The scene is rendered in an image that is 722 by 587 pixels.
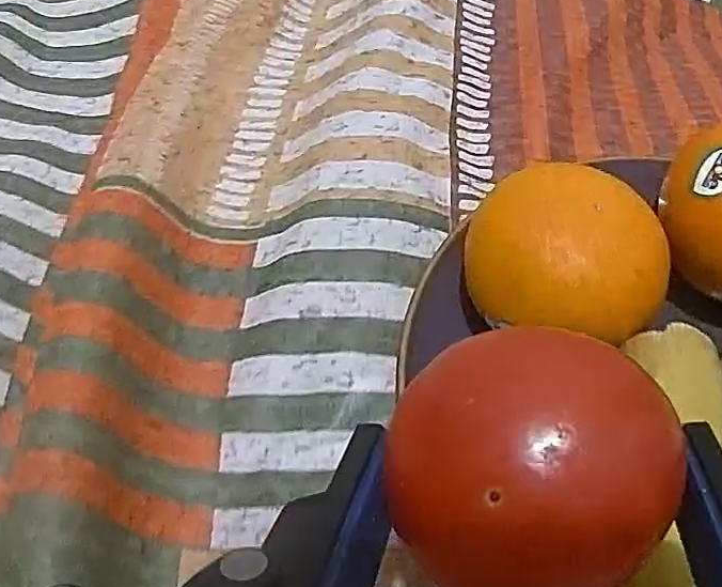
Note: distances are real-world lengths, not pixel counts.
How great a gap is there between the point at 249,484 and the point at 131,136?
0.137 meters

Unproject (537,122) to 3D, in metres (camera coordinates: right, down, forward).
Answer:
(0.071, -0.071, 0.258)

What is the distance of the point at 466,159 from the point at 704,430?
0.562ft

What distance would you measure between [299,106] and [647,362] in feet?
0.596

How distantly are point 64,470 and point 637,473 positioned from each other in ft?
0.477

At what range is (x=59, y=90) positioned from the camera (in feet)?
0.957

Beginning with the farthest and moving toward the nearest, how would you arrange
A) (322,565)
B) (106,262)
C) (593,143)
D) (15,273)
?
(593,143) → (15,273) → (106,262) → (322,565)

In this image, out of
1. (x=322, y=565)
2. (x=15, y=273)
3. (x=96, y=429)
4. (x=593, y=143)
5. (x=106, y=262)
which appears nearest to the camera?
(x=322, y=565)

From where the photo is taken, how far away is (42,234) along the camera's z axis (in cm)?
24.2

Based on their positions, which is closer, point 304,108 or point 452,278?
point 452,278

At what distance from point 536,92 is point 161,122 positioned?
158 millimetres

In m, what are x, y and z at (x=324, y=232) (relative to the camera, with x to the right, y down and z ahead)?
(-0.013, -0.020, 0.224)

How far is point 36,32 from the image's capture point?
30.6 cm

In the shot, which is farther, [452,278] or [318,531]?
[452,278]

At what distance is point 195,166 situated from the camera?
9.94 inches

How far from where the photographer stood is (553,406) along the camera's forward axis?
0.091 m

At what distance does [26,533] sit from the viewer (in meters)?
0.153

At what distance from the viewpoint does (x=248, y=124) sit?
0.274m

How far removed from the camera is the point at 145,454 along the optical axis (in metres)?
0.190

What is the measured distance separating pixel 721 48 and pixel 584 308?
227 mm

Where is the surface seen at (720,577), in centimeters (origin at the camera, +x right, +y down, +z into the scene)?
(4.5, 3.9, 7.2)

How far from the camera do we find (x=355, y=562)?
0.086 meters

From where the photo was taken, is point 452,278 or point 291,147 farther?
point 291,147
